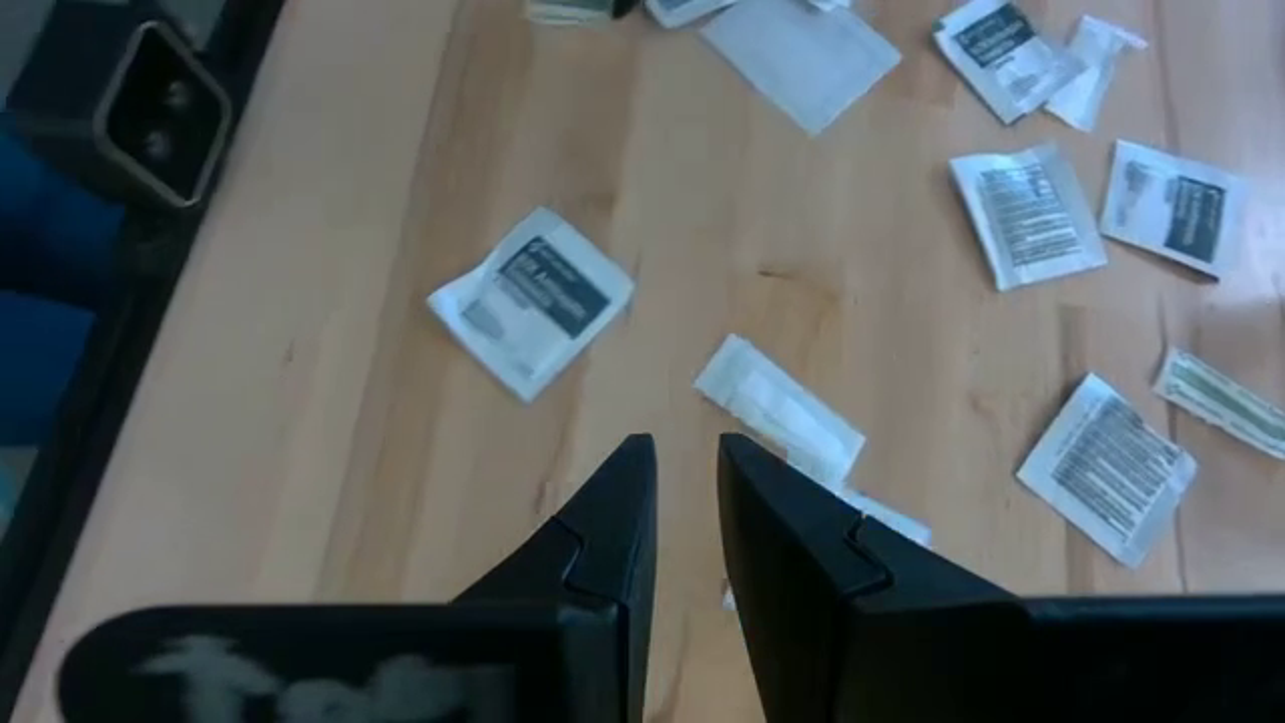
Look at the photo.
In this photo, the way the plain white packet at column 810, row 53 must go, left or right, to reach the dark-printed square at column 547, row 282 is left.
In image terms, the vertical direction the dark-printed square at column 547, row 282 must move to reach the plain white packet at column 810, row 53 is up.
